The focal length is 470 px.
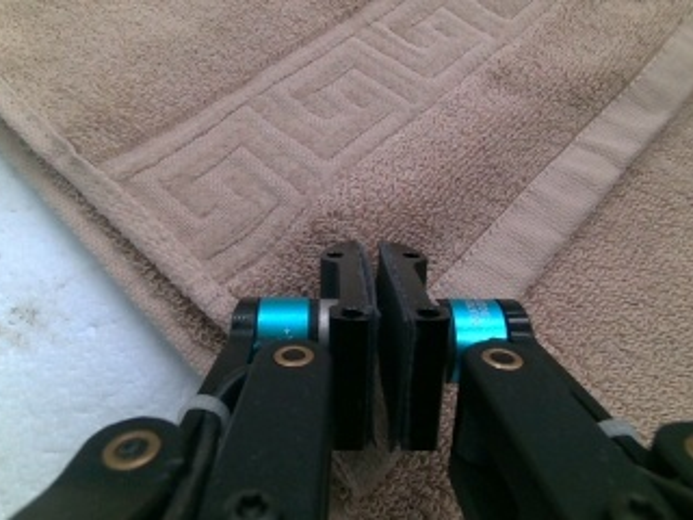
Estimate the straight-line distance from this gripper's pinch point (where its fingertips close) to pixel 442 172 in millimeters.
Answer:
41

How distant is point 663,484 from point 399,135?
0.343 feet

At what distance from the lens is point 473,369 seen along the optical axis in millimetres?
68

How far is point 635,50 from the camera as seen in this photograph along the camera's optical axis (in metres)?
0.177

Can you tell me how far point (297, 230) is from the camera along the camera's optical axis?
10.8 centimetres

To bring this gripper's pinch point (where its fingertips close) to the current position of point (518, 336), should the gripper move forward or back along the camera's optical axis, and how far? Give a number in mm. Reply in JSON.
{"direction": "back", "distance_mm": 35}

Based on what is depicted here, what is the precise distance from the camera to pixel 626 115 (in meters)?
0.159

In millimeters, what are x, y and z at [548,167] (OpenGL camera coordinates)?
(58, 27, -138)

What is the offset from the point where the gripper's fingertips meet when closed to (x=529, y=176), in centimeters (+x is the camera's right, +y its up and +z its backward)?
(4.7, 3.1, -2.1)

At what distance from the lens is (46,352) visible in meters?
0.103

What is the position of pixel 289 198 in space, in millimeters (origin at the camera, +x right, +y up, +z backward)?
(-14, 15, -114)

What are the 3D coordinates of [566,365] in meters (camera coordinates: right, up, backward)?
(0.046, -0.022, -0.100)

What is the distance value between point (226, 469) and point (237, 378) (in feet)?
0.068

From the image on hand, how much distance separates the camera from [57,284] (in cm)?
11.1

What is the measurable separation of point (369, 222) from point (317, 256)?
1.7cm

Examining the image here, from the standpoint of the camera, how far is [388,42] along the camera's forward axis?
0.164 meters

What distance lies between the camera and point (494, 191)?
0.128 metres

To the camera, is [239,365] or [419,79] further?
[419,79]

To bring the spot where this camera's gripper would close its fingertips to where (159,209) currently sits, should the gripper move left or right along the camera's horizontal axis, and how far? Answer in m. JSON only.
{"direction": "left", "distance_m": 0.051}

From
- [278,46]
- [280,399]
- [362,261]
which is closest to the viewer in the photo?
[280,399]

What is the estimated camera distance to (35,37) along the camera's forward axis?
0.460ft

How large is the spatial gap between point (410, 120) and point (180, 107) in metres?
0.069

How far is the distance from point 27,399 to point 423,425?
8.4cm

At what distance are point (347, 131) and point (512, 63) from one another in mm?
72

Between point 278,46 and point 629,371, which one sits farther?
point 278,46

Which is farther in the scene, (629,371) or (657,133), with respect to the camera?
(657,133)

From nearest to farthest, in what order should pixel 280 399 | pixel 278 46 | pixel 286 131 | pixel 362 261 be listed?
pixel 280 399 → pixel 362 261 → pixel 286 131 → pixel 278 46
